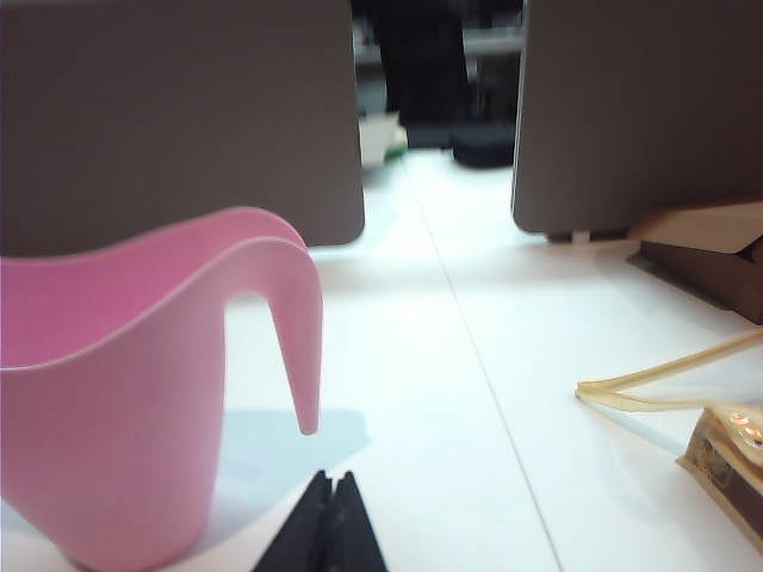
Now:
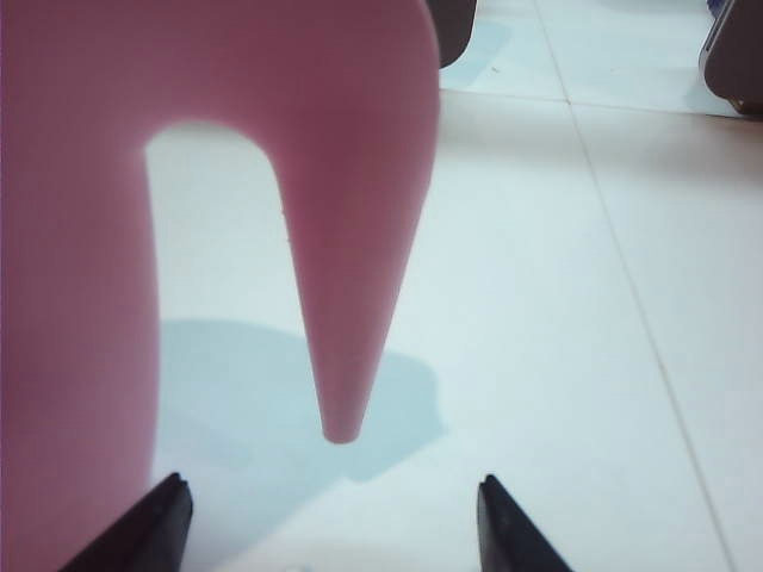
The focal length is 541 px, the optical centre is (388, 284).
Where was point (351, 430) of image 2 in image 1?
[313, 423]
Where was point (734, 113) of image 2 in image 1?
[547, 241]
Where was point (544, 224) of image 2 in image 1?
[424, 327]
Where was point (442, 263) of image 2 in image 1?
[363, 358]
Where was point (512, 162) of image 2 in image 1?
[402, 294]
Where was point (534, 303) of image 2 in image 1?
[419, 370]
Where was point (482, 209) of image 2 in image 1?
[385, 324]
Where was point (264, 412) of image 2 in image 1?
[266, 451]
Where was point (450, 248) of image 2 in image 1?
[367, 349]
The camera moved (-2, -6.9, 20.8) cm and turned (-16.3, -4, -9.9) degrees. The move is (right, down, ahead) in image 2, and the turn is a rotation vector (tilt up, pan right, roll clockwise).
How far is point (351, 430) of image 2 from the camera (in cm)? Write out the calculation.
Same point in image 1: (313, 423)
Lens distortion: small
Without the rotation = (313, 423) rotated by (16.3, 4, 9.9) degrees = (344, 255)
Parallax in y = 255 - 430 = -175 px
Pixels from centre = 255 - 284 = -29 px
Depth = (focal length × move down - pixels from centre × move ahead) / parallax = (541 × (-6.9) - (-29) × 20.8) / (-175) = (-3732.9 - (-603.2)) / (-175) = -3129.7 / (-175) = 17.9 cm
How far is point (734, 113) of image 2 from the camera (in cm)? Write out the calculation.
Same point in image 1: (547, 241)
Lens distortion: small
Without the rotation = (547, 241) rotated by (16.3, 4, 9.9) degrees = (619, 111)
Parallax in x = 619 - 734 = -115 px
Pixels from centre = 619 - 388 = 231 px
Depth = (focal length × move right - pixels from centre × move ahead) / parallax = (541 × (-2) - 231 × 20.8) / (-115) = (-1082 - 4804.8) / (-115) = -5886.8 / (-115) = 51.2 cm
